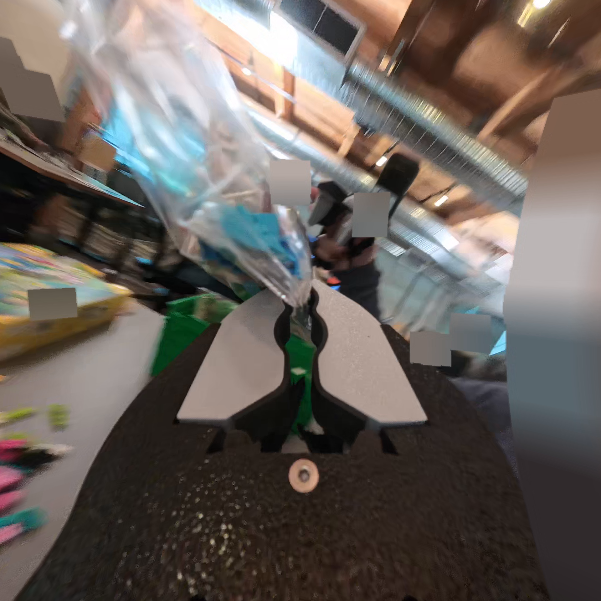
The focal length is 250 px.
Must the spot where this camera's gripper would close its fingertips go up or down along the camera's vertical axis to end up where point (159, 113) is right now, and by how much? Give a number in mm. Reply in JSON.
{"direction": "up", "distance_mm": 48}

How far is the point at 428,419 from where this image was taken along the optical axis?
0.064 metres

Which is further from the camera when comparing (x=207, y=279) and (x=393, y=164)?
(x=207, y=279)

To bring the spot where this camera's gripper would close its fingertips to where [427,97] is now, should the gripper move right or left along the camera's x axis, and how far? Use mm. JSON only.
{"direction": "right", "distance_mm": 1425}

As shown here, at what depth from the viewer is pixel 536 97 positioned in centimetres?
213.2

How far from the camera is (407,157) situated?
334 mm

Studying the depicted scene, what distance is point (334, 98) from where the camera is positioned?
7.909ft

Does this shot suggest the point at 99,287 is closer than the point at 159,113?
No

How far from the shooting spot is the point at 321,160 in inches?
176.00

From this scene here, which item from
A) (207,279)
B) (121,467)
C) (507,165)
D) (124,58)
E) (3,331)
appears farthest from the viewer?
(507,165)

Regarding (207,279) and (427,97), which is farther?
(427,97)

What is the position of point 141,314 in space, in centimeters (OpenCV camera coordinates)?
(-37.8, 3.4, 60.0)

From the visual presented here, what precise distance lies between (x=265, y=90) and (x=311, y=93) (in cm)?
110.9

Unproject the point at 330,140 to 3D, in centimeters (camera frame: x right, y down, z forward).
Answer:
(58.0, -307.6, 484.5)

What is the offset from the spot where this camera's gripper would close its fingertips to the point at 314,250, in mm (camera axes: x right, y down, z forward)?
(20, -64, 226)

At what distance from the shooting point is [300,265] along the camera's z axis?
93mm

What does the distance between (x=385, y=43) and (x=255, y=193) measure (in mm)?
3704

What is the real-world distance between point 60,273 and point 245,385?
22.03 inches

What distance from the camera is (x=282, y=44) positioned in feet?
6.991

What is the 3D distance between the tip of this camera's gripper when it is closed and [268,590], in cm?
11.9

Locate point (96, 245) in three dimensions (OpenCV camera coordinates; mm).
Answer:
(-2585, -696, 3196)

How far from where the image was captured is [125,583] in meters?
0.038

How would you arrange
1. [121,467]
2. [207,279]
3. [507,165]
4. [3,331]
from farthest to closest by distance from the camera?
[507,165], [207,279], [3,331], [121,467]

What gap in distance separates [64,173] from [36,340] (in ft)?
7.708

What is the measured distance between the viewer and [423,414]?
0.213 feet

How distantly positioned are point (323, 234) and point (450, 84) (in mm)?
3413

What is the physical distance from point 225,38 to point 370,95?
10.014 ft
